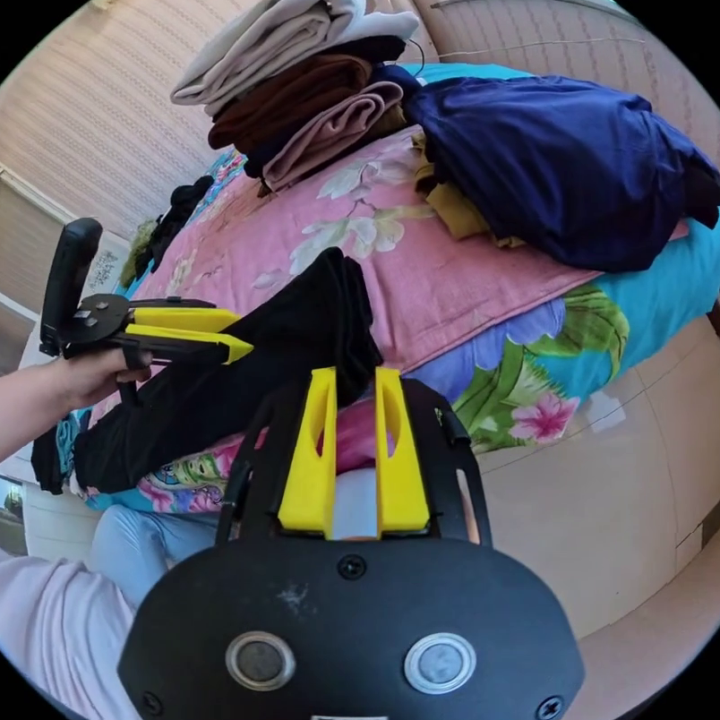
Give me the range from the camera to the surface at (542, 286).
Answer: 136 millimeters
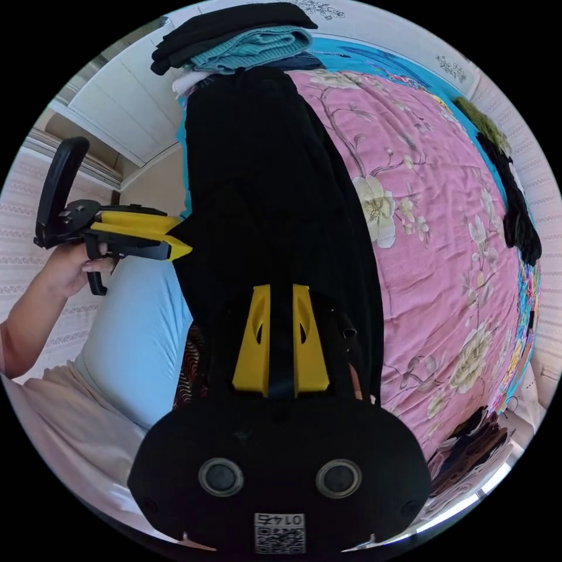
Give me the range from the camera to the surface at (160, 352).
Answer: 215 millimeters
